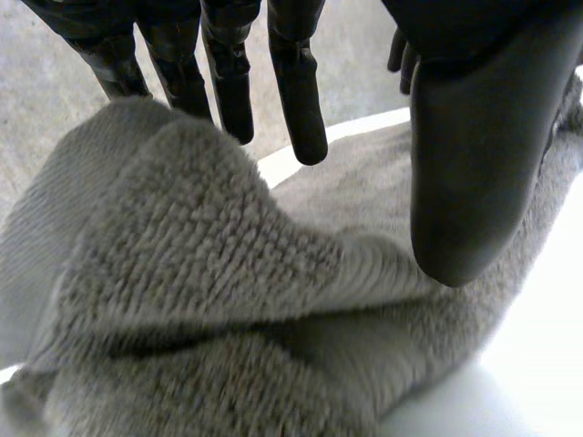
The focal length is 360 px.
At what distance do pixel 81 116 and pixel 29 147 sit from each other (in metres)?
0.09

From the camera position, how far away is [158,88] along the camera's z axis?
65.0cm

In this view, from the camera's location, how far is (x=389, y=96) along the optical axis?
1.06m

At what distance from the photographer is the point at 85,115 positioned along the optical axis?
55.2 cm

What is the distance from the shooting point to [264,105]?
78.7cm

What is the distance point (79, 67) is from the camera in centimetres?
54.6

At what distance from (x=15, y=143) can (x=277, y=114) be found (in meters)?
0.49

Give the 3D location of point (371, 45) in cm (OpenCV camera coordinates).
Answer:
(21.5, -48.0, 97.1)

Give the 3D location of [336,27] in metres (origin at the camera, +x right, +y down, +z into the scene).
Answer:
(0.112, -0.493, 0.903)

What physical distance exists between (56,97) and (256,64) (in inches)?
15.61

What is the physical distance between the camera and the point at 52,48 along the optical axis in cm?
52.2

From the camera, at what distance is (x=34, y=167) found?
1.674 feet

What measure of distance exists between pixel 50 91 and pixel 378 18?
80.5 cm

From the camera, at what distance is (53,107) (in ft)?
1.72

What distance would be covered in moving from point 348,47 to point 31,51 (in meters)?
0.71

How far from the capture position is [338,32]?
0.91m

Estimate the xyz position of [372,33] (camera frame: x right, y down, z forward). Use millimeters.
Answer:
(215, -508, 957)
